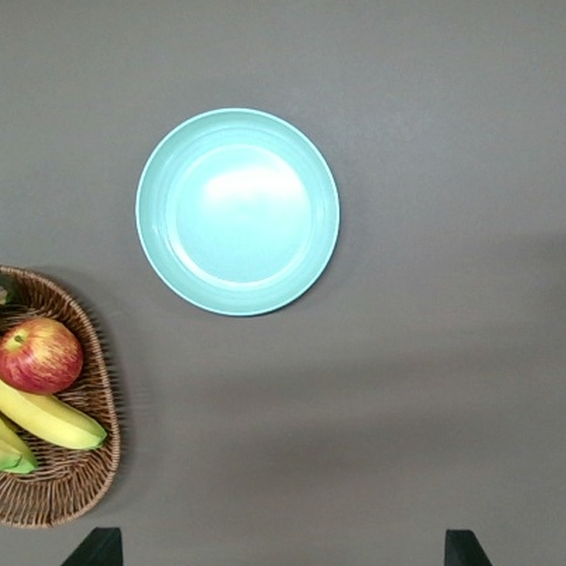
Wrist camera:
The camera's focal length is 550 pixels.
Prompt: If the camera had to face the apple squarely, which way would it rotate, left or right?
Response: Left.

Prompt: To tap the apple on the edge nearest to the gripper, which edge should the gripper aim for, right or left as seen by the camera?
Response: Right.

